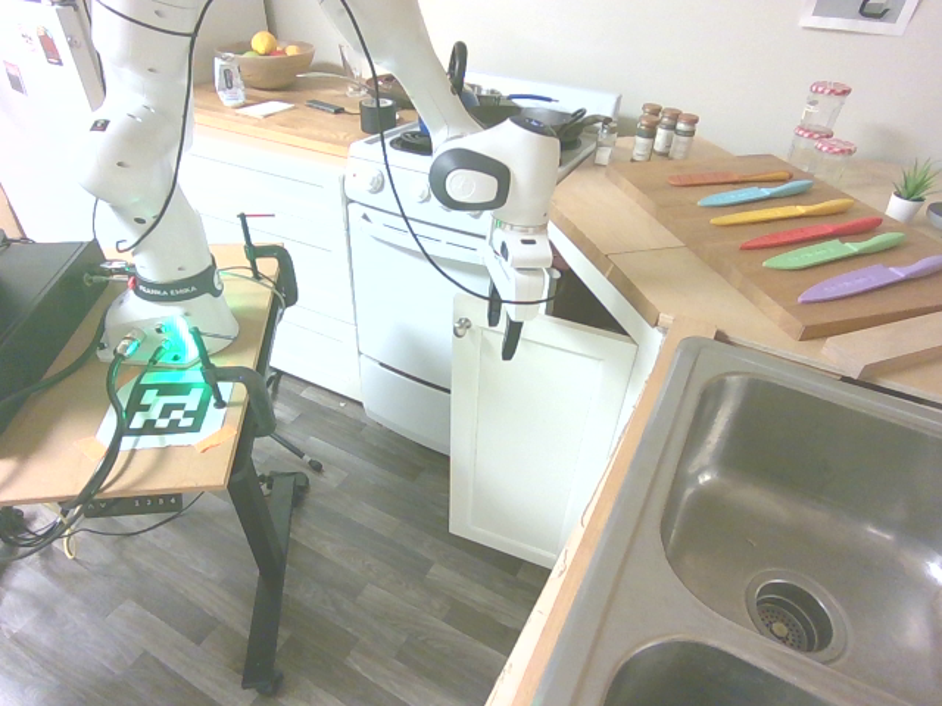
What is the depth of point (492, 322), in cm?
99.3
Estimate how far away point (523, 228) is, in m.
0.812
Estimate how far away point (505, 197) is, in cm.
78.1
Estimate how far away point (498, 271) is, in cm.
90.4
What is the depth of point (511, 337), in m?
0.902
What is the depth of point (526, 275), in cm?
80.3
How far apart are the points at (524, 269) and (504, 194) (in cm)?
10.5
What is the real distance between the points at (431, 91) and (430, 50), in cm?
5.4
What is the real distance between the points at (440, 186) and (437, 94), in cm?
14.8
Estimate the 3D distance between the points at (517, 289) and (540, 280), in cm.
3.6
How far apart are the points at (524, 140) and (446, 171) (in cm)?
10.8
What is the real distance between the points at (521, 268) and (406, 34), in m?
0.321
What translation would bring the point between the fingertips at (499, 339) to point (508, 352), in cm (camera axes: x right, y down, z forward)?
1.2, 2.2, -4.1
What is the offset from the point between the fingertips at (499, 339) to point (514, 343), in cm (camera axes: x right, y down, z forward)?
2.1, 0.8, -5.3
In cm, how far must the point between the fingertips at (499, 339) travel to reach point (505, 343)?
5.7
